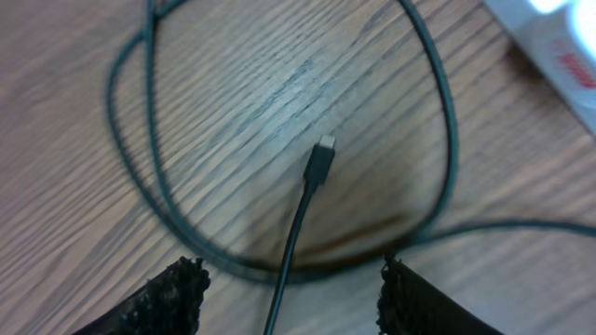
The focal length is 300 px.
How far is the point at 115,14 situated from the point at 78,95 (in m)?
0.05

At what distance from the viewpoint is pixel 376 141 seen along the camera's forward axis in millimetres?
169

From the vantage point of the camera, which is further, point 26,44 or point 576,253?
point 26,44

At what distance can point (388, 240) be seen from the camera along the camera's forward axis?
0.17 metres

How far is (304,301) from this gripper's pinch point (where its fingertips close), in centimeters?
9.3

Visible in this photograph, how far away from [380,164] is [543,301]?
0.12 meters

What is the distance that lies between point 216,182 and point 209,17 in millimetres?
97

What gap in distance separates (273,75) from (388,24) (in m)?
0.07

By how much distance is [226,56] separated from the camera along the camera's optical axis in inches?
6.90

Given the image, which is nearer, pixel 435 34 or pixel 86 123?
pixel 435 34

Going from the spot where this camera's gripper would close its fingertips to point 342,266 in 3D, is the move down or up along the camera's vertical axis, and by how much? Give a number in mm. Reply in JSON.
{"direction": "down", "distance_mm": 23}

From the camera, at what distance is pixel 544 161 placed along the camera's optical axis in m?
0.16

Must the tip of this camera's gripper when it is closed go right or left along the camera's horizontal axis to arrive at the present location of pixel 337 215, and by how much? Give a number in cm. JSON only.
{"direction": "right", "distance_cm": 2.4}

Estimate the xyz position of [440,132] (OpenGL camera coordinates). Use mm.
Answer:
(80, 18, -165)

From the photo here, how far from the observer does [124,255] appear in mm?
185

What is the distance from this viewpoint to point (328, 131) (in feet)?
0.56

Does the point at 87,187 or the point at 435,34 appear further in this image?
the point at 87,187

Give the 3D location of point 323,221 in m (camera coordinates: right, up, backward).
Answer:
(0.016, -0.032, -0.173)

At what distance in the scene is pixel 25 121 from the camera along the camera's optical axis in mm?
189

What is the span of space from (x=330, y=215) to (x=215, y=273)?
77mm

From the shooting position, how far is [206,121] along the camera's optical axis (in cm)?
17.8

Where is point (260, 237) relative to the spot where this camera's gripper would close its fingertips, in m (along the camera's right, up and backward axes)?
(-0.020, -0.007, -0.082)

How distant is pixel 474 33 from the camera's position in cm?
16.2

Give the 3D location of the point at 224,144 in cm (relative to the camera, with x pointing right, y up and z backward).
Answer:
(-4.1, 1.3, -17.7)

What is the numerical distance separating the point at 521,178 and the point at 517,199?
0.01 metres
